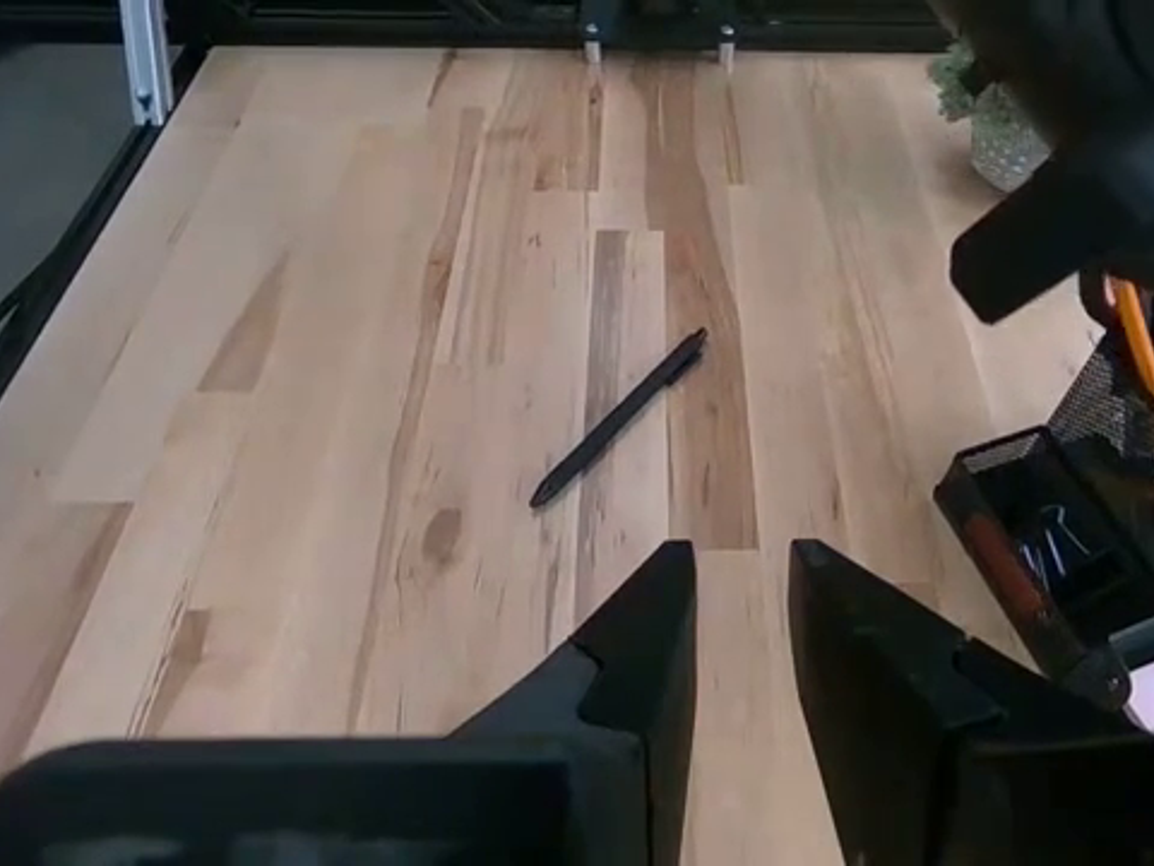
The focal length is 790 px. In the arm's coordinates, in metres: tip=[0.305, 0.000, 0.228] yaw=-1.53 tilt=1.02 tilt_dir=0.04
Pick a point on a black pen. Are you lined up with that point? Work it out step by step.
Black pen: at (681, 359)
Going straight down, the gripper lands at: (709, 863)
Error right in the image ≈ -0.011 m
Error up in the image ≈ 0.247 m
Image right, in the arm's axes = (cos(yaw), sin(yaw)) = (cos(-1.53), sin(-1.53)) = (0.041, -0.999)
Image up, in the arm's axes = (-sin(yaw), cos(yaw)) = (0.999, 0.041)
Move = error right × image right + error up × image up = -0.011 × (0.041, -0.999) + 0.247 × (0.999, 0.041) = (0.246, 0.021) m
Target = tip + move = (0.305, 0.000) + (0.246, 0.021) = (0.551, 0.021) m
Distance to move = √(0.246² + 0.021²) = 0.247 m
Lined up (within 0.02 m)? 0.247 ≥ 0.02, so no
